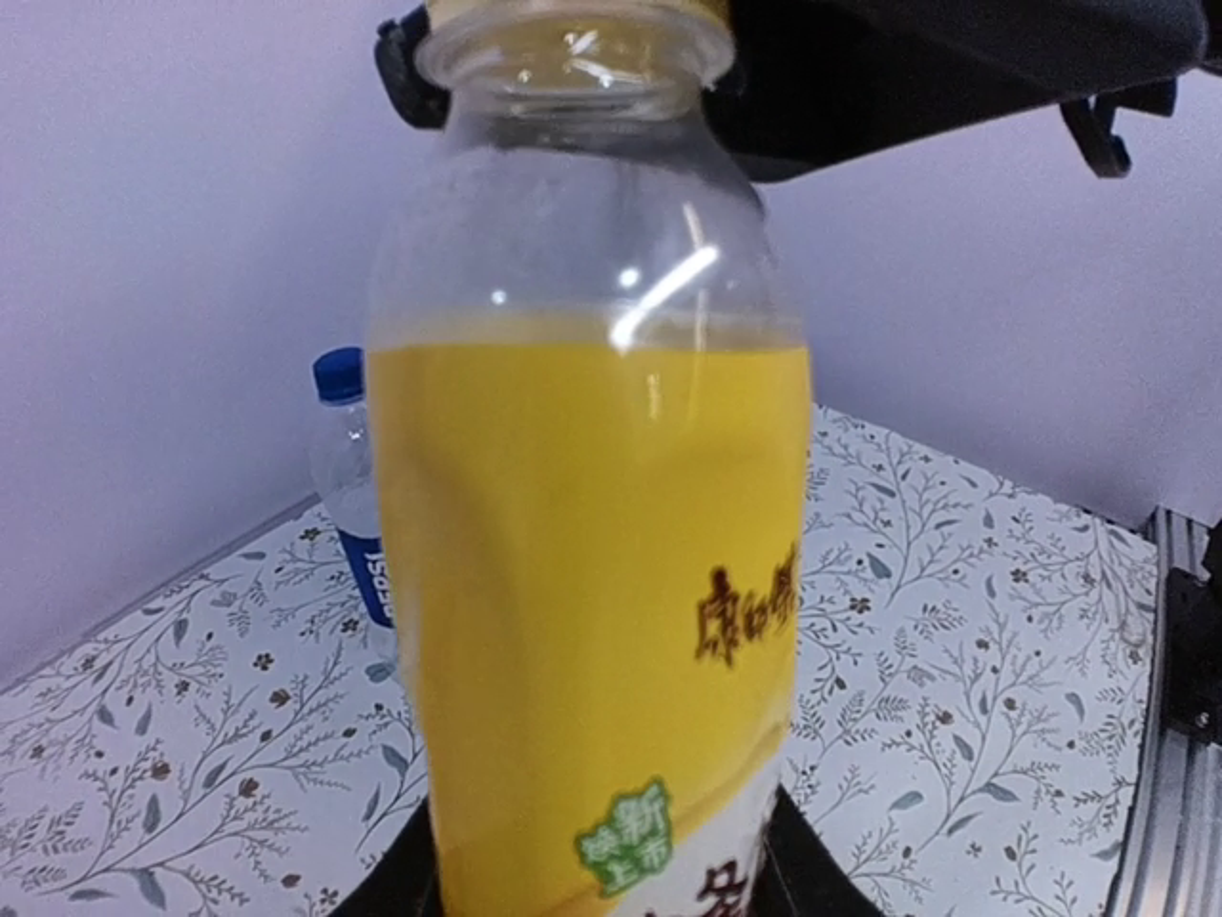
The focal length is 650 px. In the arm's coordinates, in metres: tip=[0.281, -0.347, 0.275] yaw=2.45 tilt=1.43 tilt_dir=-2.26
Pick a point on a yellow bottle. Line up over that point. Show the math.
Yellow bottle: at (592, 574)
Where the gripper would land: (606, 780)
Error right in the image ≈ -0.002 m
Error up in the image ≈ -0.017 m (as if seen from straight overhead; perspective puts the point's pixel above the landing spot)
Image right, in the arm's axes = (cos(yaw), sin(yaw)) = (cos(2.45), sin(2.45)) = (-0.770, 0.638)
Image up, in the arm's axes = (-sin(yaw), cos(yaw)) = (-0.638, -0.770)
Move = error right × image right + error up × image up = -0.002 × (-0.770, 0.638) + (-0.017) × (-0.638, -0.770) = (0.012, 0.012) m
Target = tip + move = (0.281, -0.347) + (0.012, 0.012) = (0.293, -0.335) m
Length of the move = √(0.012² + 0.012²) = 0.017 m
Already lined up (within 0.02 m)? 0.017 < 0.02, so yes
